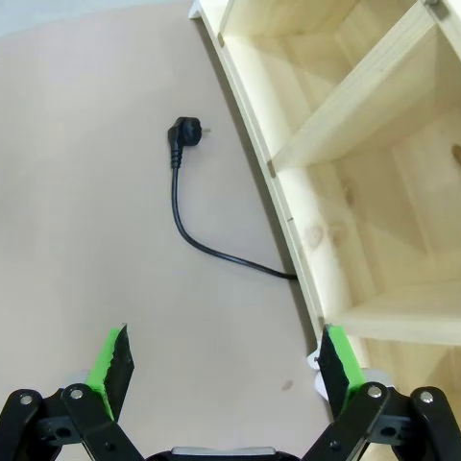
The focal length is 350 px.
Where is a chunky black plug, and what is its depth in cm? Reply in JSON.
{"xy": [184, 133], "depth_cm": 40.7}
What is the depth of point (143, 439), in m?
0.35
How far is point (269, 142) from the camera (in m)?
0.38
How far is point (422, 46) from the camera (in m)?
0.16
